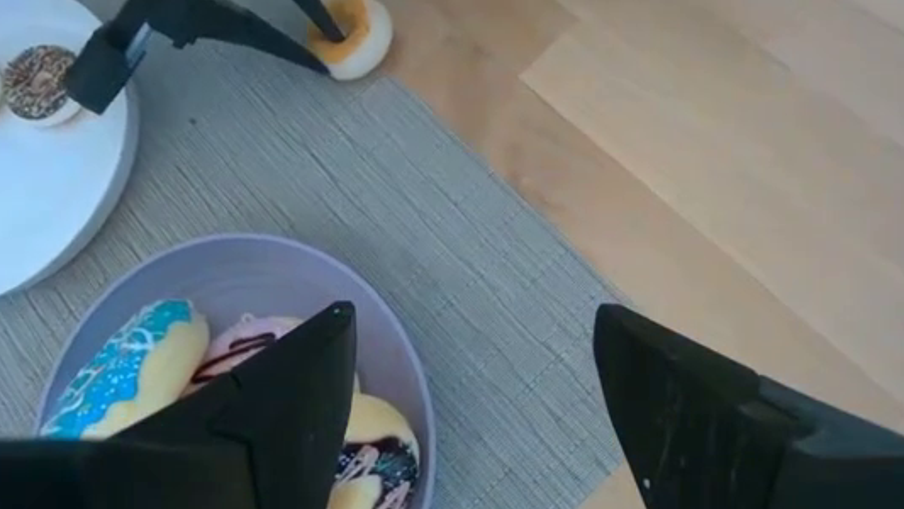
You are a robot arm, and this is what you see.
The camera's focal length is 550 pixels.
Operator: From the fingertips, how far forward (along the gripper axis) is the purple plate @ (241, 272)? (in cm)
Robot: Close to 17.0 cm.
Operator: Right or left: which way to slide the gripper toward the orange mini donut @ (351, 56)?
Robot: Should be left.
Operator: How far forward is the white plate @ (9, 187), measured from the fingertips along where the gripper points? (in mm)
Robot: Close to 228 mm.
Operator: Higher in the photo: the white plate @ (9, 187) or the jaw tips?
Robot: The white plate @ (9, 187) is higher in the photo.
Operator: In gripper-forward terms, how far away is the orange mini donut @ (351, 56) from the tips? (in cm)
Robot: Roughly 22.1 cm.
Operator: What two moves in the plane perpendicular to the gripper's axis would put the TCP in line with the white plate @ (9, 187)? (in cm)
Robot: The alignment correction needed for the white plate @ (9, 187) in the tool frame is 27.0 cm to the left and 2.7 cm down.
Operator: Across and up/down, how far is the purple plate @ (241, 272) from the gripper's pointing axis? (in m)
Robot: Move 0.112 m to the left and 0.059 m down.
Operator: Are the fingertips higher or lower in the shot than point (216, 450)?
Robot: In the shot, the fingertips appear higher than point (216, 450).
